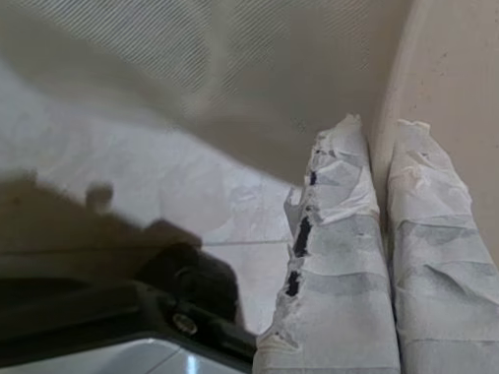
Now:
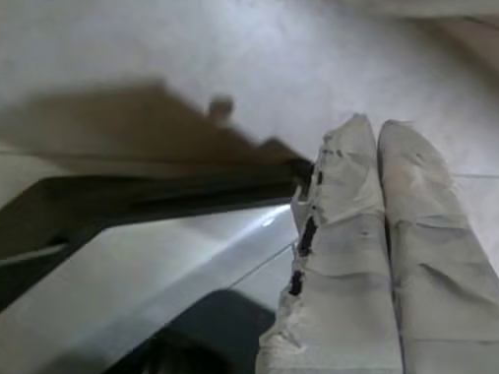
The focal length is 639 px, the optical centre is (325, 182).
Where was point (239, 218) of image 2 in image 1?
[79, 361]
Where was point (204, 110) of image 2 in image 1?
[80, 198]
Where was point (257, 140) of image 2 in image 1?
[142, 223]
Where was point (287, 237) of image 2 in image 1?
[134, 372]
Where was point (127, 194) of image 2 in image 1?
out of view
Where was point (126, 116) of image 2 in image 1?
out of view
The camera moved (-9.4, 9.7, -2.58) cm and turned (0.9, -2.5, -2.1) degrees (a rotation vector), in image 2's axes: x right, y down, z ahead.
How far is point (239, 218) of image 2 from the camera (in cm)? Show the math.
Same point in image 1: (79, 361)
Lens distortion: small
Corrected for the turn = (79, 361) rotated by (-0.9, 2.5, 2.1) degrees = (103, 360)
Shift in y = 360 - 218 = 142 px
Pixels from centre = 360 - 182 = 178 px
Depth = (focal length * move down - pixels from centre * move ahead) / shift = (639 * 9.7 - 178 * (-2.58)) / 142 = (6198.3 - (-459.24)) / 142 = 6657.54 / 142 = 46.9 cm
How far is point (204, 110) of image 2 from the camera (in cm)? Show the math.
Same point in image 1: (80, 198)
Lens distortion: small
Corrected for the turn = (80, 198) rotated by (-0.9, 2.5, 2.1) degrees = (111, 199)
Shift in x = 111 - 204 = -93 px
Pixels from centre = 111 - 325 = -214 px
Depth = (focal length * move right - pixels from centre * move ahead) / shift = (639 * (-9.4) - (-214) * (-2.58)) / (-93) = (-6006.6 - 552.12) / (-93) = -6558.72 / (-93) = 70.5 cm
